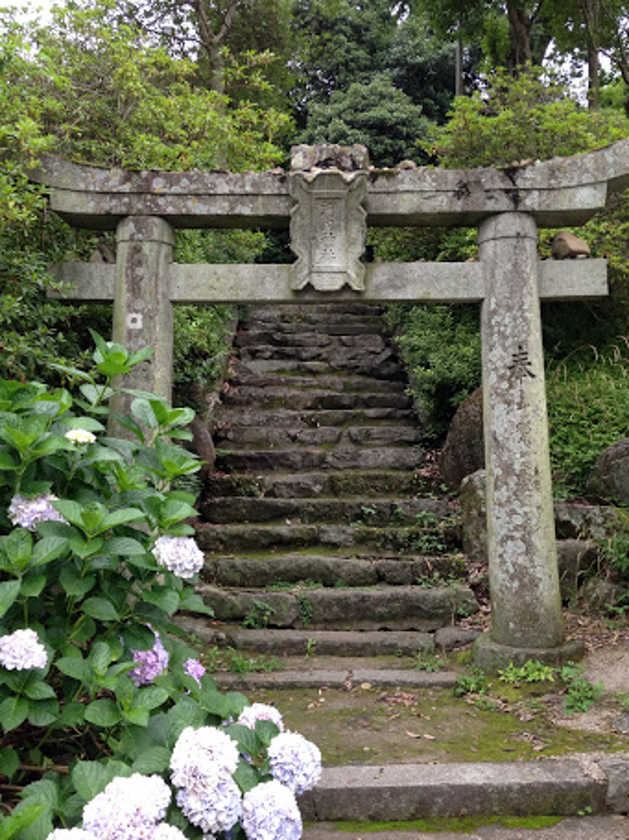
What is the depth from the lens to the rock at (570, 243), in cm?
506.6
